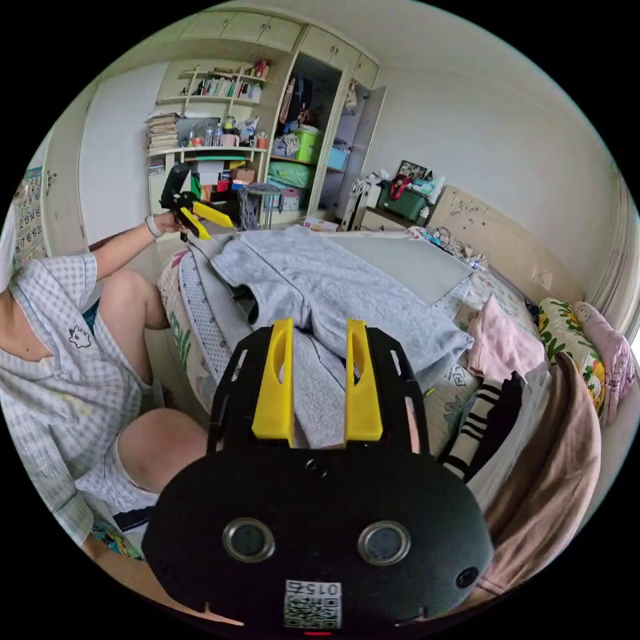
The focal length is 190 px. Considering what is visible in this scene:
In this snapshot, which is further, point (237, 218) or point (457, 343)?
point (237, 218)

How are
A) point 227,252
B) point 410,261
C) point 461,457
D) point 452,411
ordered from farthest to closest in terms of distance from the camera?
point 410,261, point 227,252, point 452,411, point 461,457

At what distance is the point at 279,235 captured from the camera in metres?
0.64

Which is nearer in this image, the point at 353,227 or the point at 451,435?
the point at 451,435

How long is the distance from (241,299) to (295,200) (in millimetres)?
2851

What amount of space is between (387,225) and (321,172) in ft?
4.25

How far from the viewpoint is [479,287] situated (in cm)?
104.7

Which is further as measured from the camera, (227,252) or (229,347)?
(227,252)

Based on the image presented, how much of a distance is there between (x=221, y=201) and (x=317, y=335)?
2.77m

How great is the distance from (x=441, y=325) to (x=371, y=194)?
235.7 cm

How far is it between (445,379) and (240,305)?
46.4cm

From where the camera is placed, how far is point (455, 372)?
1.235ft

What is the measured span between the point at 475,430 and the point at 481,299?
951 mm

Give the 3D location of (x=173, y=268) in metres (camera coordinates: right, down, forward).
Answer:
(-0.424, -0.159, 0.429)

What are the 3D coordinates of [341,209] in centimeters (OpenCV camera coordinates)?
(35.7, -198.7, 289.8)

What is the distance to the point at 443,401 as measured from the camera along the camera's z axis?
0.32 m

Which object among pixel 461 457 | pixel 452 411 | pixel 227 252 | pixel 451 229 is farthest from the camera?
pixel 451 229

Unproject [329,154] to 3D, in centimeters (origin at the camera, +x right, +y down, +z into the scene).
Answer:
(12.4, -244.3, 205.9)

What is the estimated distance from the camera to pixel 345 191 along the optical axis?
8.812 feet

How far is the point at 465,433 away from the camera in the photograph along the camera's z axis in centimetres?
22.9

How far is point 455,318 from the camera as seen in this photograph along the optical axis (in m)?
0.56

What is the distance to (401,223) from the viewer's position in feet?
6.21

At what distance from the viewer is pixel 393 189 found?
6.230 feet
